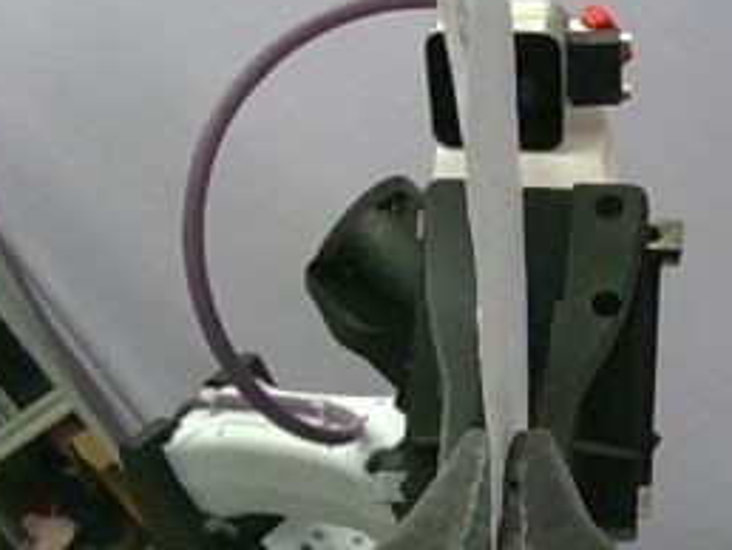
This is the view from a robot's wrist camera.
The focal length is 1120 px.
Between the spot at pixel (x=381, y=528) and the spot at pixel (x=679, y=21), the object deeper in the scene is the spot at pixel (x=679, y=21).
Going straight from the spot at pixel (x=574, y=403) to the spot at pixel (x=628, y=429) covers 0.046 m.
Measured from the camera, the closer of the spot at pixel (x=628, y=429) and the spot at pixel (x=95, y=378) is the spot at pixel (x=628, y=429).
Of the two, the spot at pixel (x=534, y=236) and the spot at pixel (x=32, y=46), the one nearest the camera is the spot at pixel (x=534, y=236).
The distance from the spot at pixel (x=381, y=528) to the spot at pixel (x=95, y=378) is 0.408 m.
The spot at pixel (x=574, y=403) sits 0.263 m from the camera.
The distance of the spot at pixel (x=534, y=236) from the spot at pixel (x=679, y=21) is about 0.467 m.
